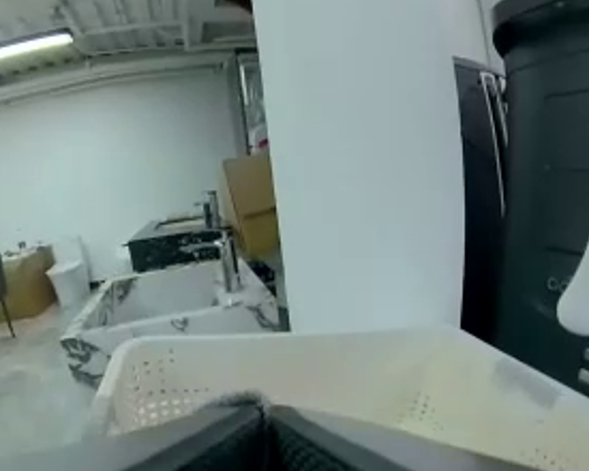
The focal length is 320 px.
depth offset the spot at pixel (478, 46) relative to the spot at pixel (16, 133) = -138 cm
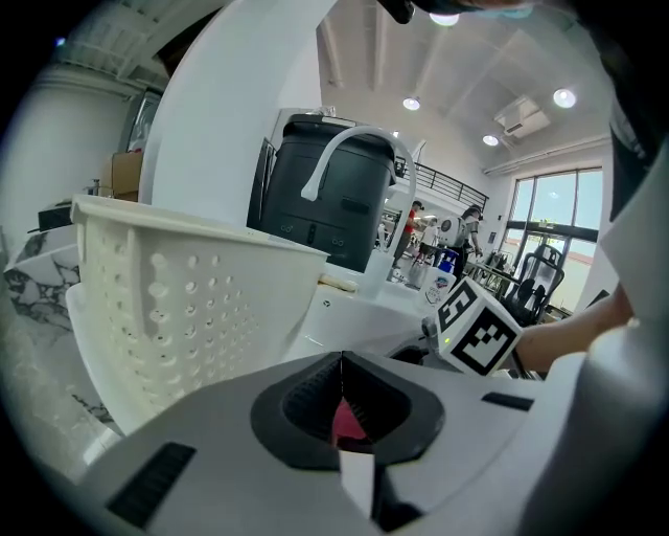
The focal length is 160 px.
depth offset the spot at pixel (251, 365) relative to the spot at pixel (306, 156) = -43 cm
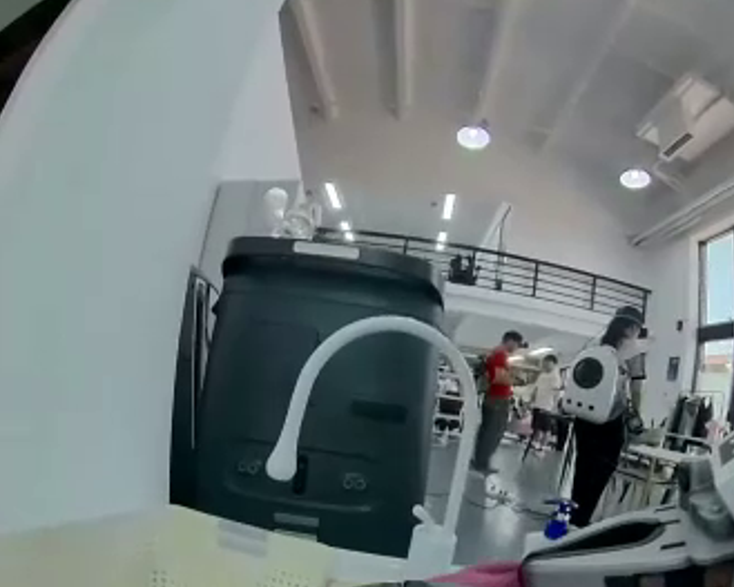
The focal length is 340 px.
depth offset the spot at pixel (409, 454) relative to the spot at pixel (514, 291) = -510 cm
